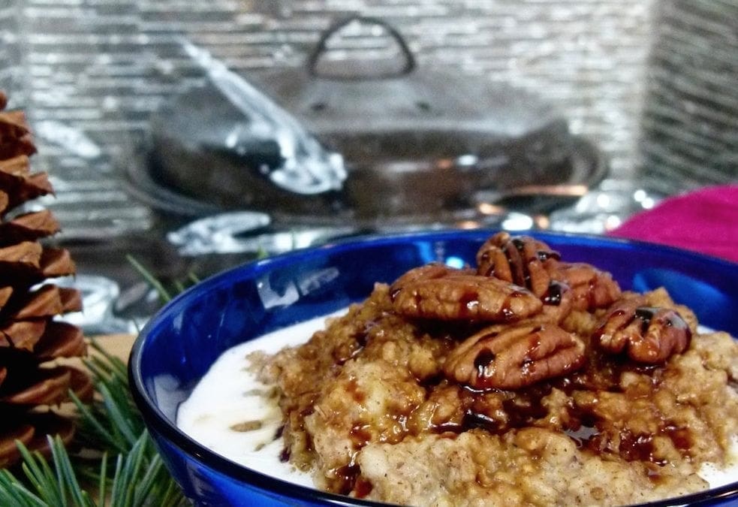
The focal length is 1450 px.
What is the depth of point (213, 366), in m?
0.331
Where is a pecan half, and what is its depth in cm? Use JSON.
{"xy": [460, 296], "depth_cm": 30.3}
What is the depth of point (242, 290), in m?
0.345
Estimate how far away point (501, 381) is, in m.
0.291
